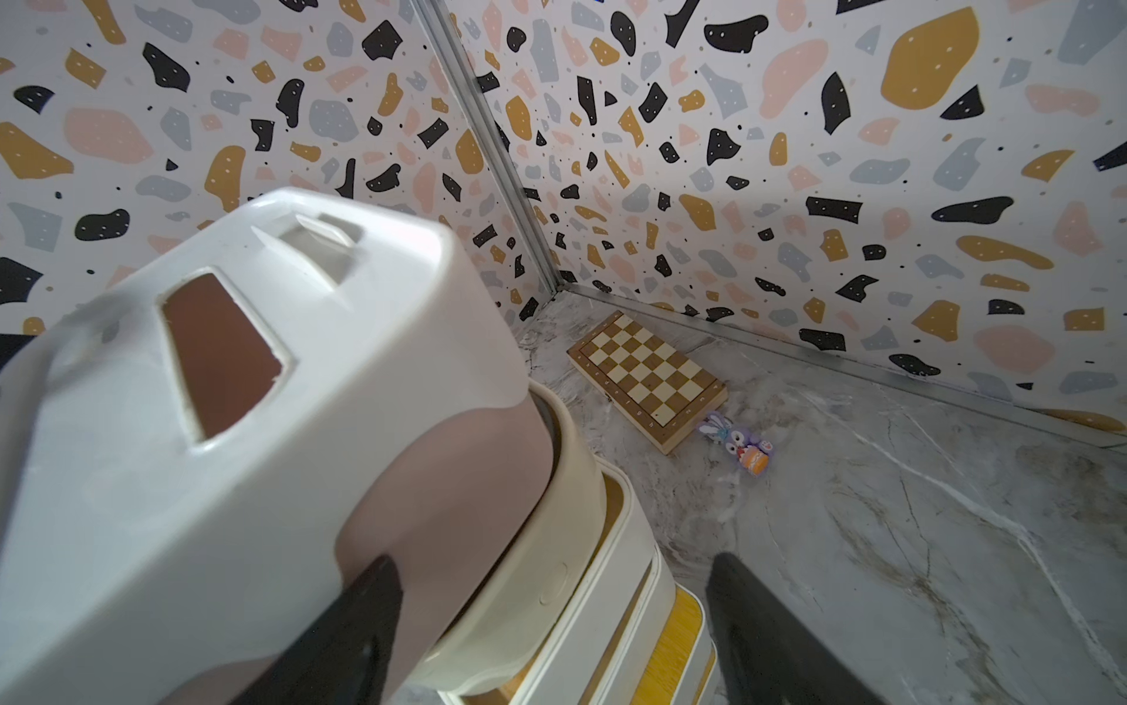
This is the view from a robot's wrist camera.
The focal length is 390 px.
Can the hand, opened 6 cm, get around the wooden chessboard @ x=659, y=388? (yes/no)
no
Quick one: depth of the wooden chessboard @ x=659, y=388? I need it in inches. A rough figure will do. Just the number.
22
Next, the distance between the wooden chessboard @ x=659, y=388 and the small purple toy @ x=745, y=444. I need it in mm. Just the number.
134
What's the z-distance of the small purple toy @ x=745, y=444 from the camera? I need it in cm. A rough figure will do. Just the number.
48
